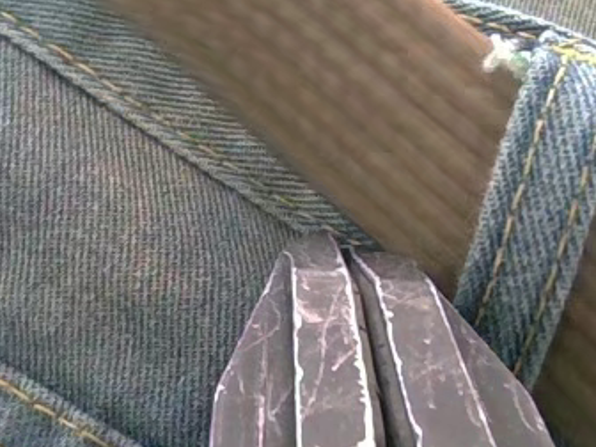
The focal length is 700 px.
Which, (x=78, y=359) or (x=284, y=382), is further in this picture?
(x=78, y=359)

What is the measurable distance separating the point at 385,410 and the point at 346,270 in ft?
0.079

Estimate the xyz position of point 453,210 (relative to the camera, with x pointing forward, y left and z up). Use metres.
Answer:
(0.094, -0.021, 0.002)

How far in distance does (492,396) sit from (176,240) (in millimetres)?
54

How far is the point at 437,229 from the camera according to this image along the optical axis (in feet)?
0.310

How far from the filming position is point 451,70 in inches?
3.72

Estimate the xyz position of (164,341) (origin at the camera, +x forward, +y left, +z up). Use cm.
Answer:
(10.1, 1.9, -1.7)

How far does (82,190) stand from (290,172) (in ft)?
0.103

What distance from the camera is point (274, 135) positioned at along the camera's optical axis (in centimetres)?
10.5

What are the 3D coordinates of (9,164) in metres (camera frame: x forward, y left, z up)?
(0.103, 0.043, 0.009)

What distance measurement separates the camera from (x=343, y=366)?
67mm

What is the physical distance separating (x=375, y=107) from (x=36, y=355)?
59 millimetres

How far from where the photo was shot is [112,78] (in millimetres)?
109

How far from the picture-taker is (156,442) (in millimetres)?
97

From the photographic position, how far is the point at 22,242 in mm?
101

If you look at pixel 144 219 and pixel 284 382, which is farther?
pixel 144 219

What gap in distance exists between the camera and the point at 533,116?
89 mm

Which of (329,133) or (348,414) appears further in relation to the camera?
(329,133)

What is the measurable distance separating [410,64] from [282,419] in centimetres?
5.4

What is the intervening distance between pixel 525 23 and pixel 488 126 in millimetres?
22

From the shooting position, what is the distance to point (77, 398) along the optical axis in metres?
0.098
